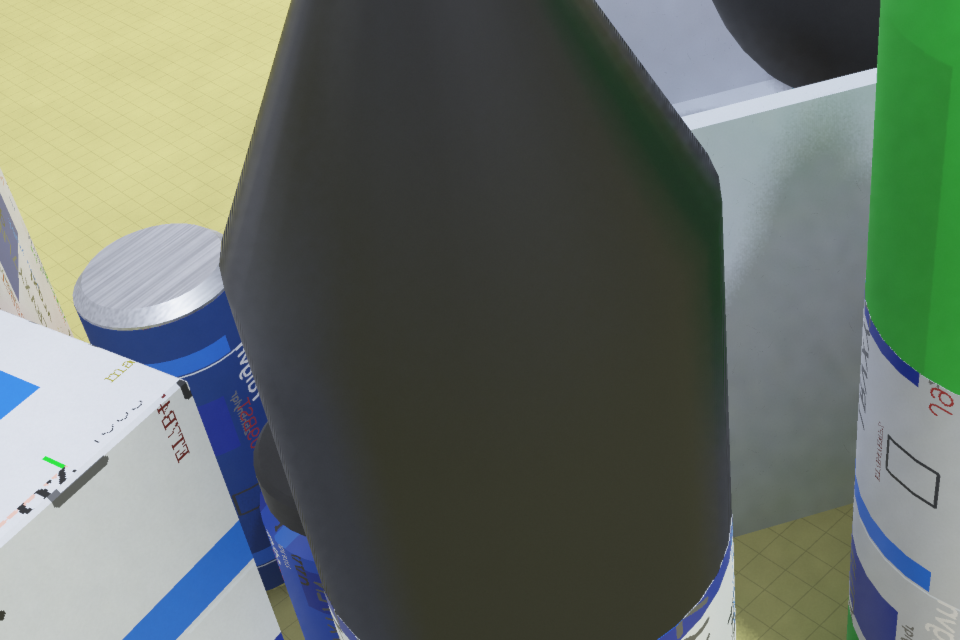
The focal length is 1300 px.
**Question:** Need depth of the spot at pixel column 258, row 533 from the camera. (Unit: cm)
**Answer:** about 45.0cm

**Question:** I want to know how far the spot at pixel column 887, row 568 is from the spot at pixel column 178, row 534. (Unit: cm)
**Answer:** about 19.1cm

**Question:** Roughly how far is the spot at pixel column 141, row 62 from the spot at pixel column 783, row 301 in the actual scene, in cm?
**Answer:** about 56.1cm

